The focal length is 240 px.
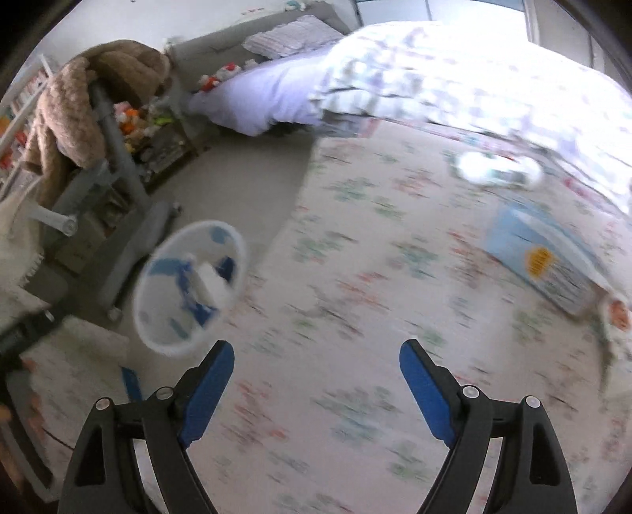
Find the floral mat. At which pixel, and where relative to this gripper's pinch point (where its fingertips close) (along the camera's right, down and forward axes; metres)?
(376,276), offset (0.045, -0.037, 0.061)

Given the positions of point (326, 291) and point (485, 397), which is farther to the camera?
point (326, 291)

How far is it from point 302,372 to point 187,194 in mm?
1184

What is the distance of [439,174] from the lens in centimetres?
23.1

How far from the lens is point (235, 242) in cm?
27.0

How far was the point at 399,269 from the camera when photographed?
188 millimetres

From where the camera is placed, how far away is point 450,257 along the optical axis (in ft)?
0.594

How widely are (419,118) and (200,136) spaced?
5.143 ft

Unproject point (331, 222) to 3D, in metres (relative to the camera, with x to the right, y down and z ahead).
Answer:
(0.013, -0.054, 0.233)

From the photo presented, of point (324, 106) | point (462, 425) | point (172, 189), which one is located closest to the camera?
point (462, 425)

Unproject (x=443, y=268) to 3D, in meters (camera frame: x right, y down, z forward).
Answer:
(0.101, -0.008, 0.178)

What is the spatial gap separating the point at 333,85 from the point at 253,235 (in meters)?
0.497

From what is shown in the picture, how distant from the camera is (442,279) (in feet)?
0.569

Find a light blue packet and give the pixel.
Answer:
(540, 257)

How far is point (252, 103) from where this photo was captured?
72.2 centimetres

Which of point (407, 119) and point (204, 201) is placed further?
point (204, 201)

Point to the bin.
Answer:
[158, 316]

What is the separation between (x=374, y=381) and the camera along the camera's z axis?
14.9 centimetres

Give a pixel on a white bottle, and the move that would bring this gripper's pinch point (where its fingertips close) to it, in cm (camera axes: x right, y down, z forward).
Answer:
(493, 169), offset (17.9, -14.8, 5.5)

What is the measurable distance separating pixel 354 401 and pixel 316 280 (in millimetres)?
102

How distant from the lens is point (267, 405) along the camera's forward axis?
0.514ft
